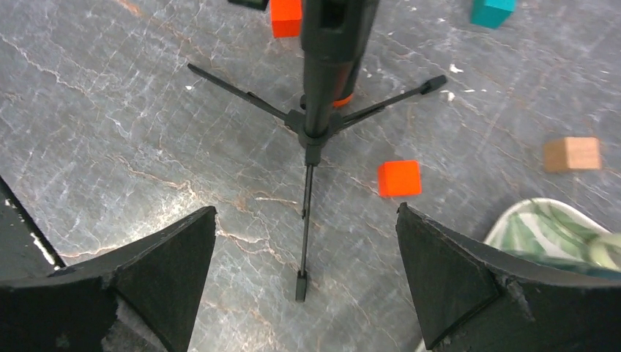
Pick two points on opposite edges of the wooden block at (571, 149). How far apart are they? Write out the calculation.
Actual span: about 2.5 cm
Edge pixels: (570, 137), (573, 170)
Apparent span = sqrt((573 - 570)^2 + (170 - 137)^2) = 33 px
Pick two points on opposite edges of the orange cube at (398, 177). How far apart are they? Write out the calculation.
Actual span: about 2.6 cm
Edge pixels: (398, 160), (400, 195)
Apparent span = sqrt((400 - 398)^2 + (195 - 160)^2) = 35 px
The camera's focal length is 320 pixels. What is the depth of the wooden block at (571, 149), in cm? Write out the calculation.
Depth = focal length * actual span / apparent span = 320 * 2.5 / 33 = 24.2 cm
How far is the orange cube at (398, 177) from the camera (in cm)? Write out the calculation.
Depth = focal length * actual span / apparent span = 320 * 2.6 / 35 = 23.8 cm
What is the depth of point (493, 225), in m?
0.259
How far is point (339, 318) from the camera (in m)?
0.247
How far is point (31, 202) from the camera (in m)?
0.249
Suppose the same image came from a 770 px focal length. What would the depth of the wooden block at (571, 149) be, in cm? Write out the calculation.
Depth = focal length * actual span / apparent span = 770 * 2.5 / 33 = 58.3 cm
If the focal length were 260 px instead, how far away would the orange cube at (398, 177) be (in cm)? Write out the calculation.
Depth = focal length * actual span / apparent span = 260 * 2.6 / 35 = 19.3 cm
